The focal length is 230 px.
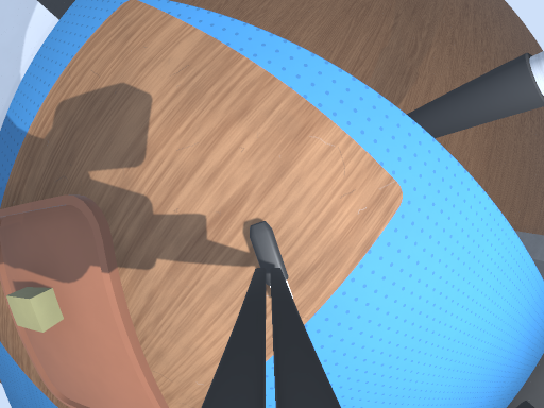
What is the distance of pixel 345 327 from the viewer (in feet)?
0.518

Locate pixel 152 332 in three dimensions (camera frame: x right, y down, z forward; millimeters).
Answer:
(-95, 102, 150)

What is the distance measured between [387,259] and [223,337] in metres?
0.136

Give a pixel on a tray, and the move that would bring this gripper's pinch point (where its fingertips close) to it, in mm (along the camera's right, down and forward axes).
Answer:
(81, 301), offset (-163, 43, 6)

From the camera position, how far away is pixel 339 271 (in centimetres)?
15.5

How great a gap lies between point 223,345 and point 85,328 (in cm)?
13.4

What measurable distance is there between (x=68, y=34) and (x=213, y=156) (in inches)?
9.29

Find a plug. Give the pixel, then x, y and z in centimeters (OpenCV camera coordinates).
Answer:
(267, 250), at (-0.3, 2.8, 14.0)

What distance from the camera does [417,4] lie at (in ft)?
3.526

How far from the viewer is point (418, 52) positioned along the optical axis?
1087 millimetres

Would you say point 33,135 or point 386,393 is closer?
point 33,135

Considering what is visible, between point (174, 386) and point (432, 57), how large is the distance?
1.896 m

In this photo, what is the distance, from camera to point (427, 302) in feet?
0.530

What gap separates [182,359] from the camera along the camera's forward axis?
0.152 metres

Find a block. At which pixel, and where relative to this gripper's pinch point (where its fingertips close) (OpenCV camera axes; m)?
(37, 307), offset (-0.200, 0.049, -0.023)

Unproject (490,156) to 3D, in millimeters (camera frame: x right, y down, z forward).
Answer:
(1586, -343, 1144)

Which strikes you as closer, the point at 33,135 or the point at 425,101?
the point at 33,135

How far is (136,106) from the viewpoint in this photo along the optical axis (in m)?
0.143

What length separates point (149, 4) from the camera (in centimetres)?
13.8

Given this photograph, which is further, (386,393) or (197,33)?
(386,393)
